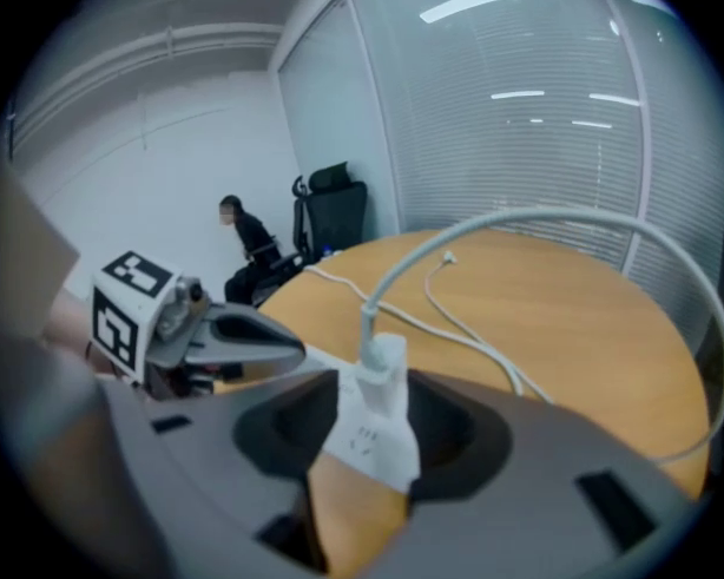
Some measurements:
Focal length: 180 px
Operator: how much behind the white charger near 382,372 is the spot at 310,201
Robot: 106 centimetres.
Operator: How far does the spot at 305,216 lie from the point of view of this shot?
Robot: 132 centimetres.
Operator: How much further away from here is the spot at 281,155 than the spot at 313,123?
Robot: 34 centimetres.
Operator: Guess how far the spot at 526,326 is from the lens.
Robot: 21 centimetres.
Operator: Tell me the distance from the camera to the spot at 341,184.
Robot: 102 centimetres.
